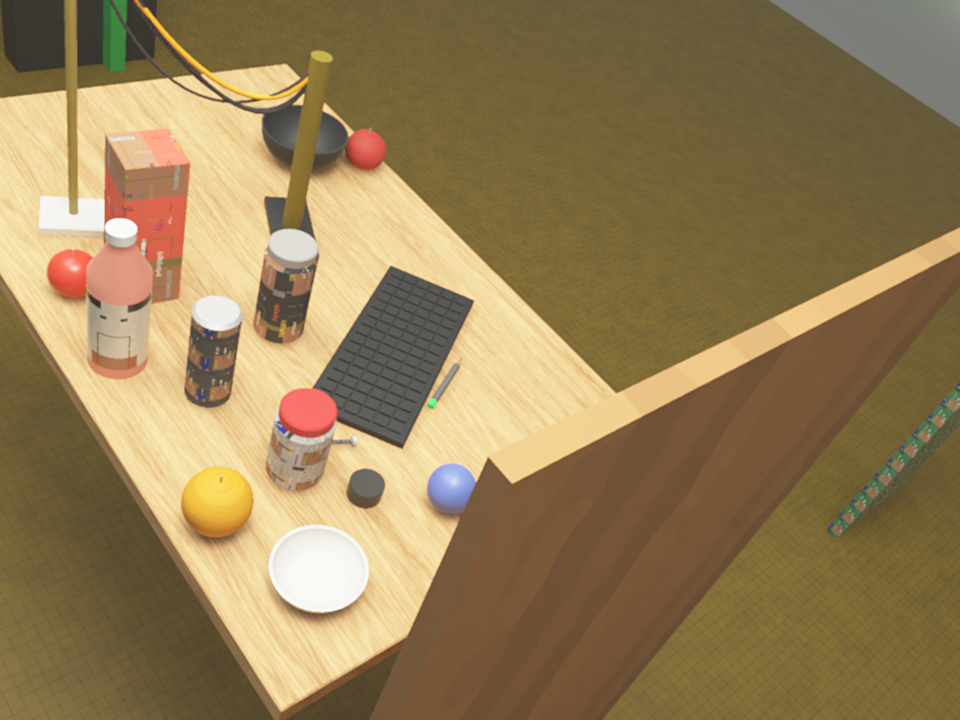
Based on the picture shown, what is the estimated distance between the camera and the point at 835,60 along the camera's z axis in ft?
16.382

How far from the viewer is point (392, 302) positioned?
1.281 m

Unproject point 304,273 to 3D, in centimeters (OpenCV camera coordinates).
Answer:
(-20.6, -10.2, 111.4)

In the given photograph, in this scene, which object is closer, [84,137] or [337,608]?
[337,608]

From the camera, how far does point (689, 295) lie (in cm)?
308.7

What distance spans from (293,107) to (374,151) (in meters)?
0.147

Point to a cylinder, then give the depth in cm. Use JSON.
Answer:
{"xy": [365, 488], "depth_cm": 104.3}

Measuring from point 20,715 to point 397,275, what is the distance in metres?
1.041

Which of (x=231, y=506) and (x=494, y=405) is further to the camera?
(x=494, y=405)

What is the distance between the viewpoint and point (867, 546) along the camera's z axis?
8.202 feet

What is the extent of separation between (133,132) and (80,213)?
0.223 meters

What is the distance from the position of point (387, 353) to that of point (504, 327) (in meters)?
0.202

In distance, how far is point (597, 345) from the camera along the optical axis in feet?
9.102

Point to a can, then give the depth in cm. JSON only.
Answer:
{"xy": [212, 351], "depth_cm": 102.0}

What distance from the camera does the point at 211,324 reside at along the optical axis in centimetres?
99.7

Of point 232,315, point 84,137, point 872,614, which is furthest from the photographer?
point 872,614

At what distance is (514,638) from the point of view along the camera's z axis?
734mm

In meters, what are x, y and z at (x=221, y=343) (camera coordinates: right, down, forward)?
(-0.277, -0.018, 1.015)

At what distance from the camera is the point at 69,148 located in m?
1.161
